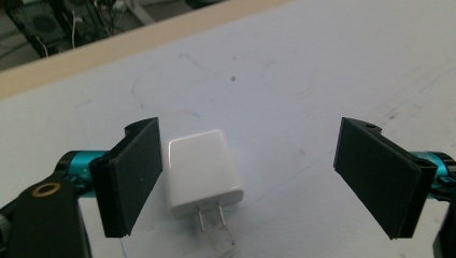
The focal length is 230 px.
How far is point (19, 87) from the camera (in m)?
0.23
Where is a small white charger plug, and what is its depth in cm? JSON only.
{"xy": [201, 172], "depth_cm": 14.8}
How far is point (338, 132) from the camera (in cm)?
19.4
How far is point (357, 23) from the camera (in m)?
0.30
